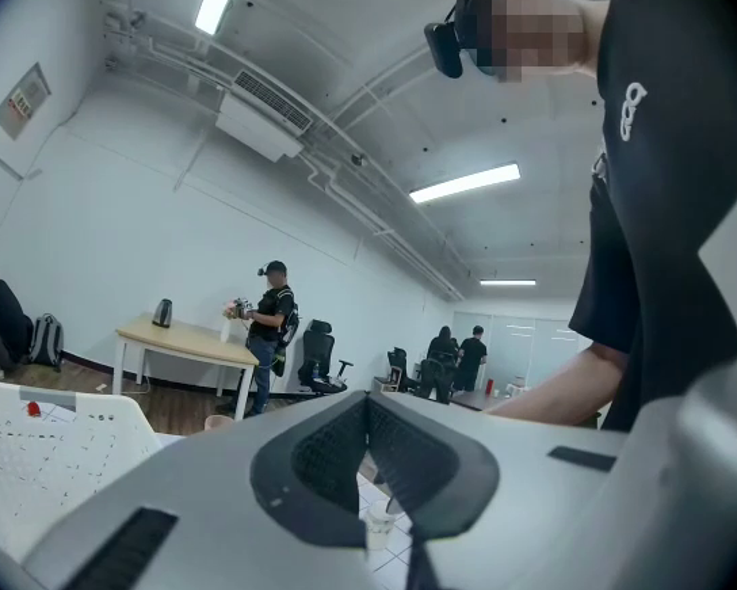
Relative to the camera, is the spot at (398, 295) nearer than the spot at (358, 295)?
no
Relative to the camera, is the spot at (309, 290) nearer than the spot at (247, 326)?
no
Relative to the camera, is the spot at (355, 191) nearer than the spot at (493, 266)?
yes
